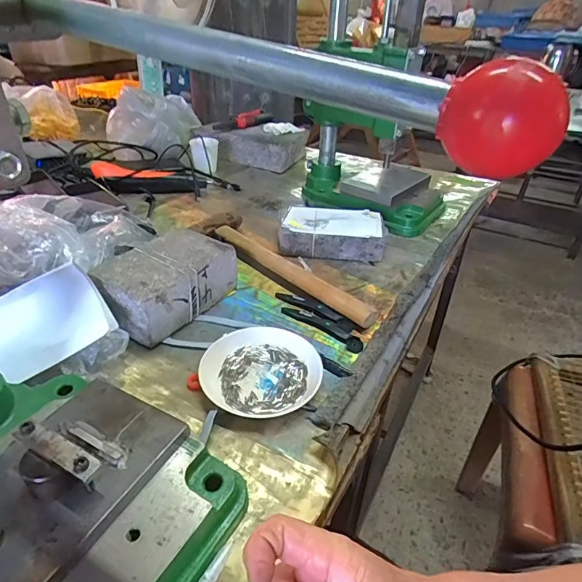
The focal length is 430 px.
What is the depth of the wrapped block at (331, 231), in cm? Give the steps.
Endpoints: (278, 228), (385, 238)
Real span: about 16.5 cm
Span in the image = sqrt((385 - 278)^2 + (238 - 228)^2) = 107 px
Distance from the camera = focal length * real span / span in the image = 430 * 16.5 / 107 = 66.3 cm
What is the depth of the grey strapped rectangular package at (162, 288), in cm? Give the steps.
Endpoints: (119, 325), (234, 248)
Real span: about 16.8 cm
Span in the image = sqrt((234 - 119)^2 + (325 - 248)^2) = 138 px
Distance from the camera = focal length * real span / span in the image = 430 * 16.8 / 138 = 52.3 cm
